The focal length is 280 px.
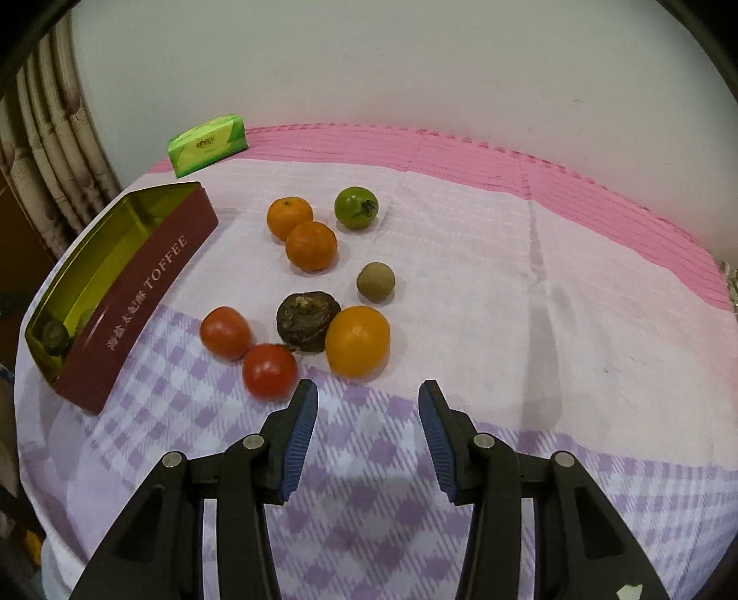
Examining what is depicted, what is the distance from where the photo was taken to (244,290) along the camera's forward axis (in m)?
0.204

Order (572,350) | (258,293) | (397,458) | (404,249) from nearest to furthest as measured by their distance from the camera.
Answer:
(397,458) → (572,350) → (258,293) → (404,249)

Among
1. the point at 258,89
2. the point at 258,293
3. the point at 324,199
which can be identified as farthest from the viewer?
the point at 258,89

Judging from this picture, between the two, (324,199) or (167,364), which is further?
(324,199)

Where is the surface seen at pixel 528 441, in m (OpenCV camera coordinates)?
(0.089, 0.071, 0.128)

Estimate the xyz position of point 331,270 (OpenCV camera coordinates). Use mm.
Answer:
(-28, -32, 211)

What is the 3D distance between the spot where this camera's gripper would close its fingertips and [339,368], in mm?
28

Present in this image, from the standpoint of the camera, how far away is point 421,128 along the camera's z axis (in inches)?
14.80

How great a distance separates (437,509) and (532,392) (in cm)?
8.8

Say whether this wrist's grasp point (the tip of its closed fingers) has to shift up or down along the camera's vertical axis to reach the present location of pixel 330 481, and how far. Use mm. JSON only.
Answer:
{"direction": "down", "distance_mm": 50}

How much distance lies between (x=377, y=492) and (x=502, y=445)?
8.0cm

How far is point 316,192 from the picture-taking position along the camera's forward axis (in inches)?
10.97

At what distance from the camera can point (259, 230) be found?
0.807 ft

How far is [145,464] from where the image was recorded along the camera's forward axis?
0.120 metres

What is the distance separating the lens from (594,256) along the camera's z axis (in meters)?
0.214

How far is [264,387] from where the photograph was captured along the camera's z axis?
0.139 m

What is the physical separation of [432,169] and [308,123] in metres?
0.284

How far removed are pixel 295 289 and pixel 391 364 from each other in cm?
8.8

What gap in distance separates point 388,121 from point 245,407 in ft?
1.470

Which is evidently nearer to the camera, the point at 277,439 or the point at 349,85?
the point at 277,439

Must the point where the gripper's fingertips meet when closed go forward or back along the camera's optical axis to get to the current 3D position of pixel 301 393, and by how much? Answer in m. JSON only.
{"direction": "back", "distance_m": 0.025}

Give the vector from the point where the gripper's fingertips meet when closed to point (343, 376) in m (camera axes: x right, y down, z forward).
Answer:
(-0.015, -0.001, 0.025)

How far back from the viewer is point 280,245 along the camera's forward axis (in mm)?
230

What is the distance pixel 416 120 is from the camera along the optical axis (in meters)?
0.368

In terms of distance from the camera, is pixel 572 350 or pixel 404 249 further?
pixel 404 249

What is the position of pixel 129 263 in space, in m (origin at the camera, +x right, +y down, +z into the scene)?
(-0.187, -0.039, 0.162)

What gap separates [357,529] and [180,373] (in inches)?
5.88
